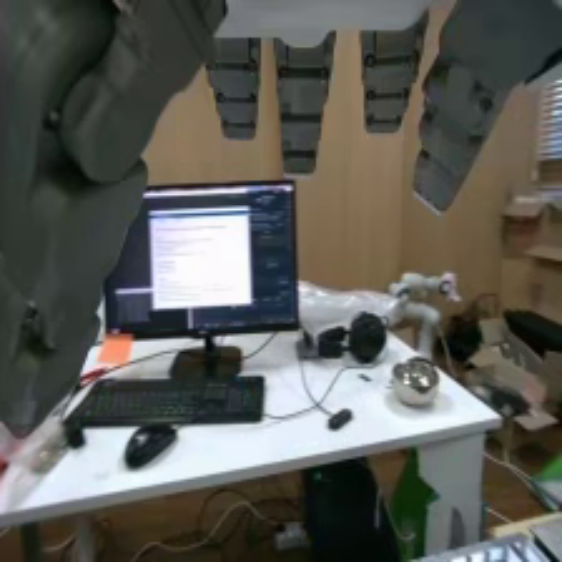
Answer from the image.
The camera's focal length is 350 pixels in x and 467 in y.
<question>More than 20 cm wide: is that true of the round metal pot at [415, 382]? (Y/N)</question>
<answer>N</answer>
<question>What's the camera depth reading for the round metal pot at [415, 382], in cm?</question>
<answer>80.8 cm.</answer>
